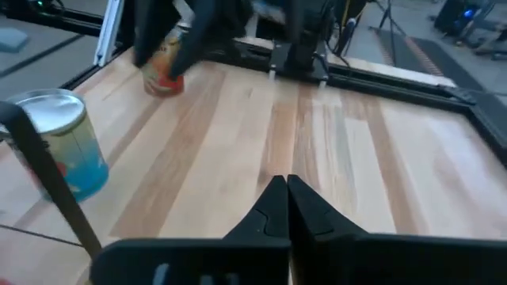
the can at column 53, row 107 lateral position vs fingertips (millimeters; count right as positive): -197
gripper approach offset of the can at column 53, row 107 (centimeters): 13.4
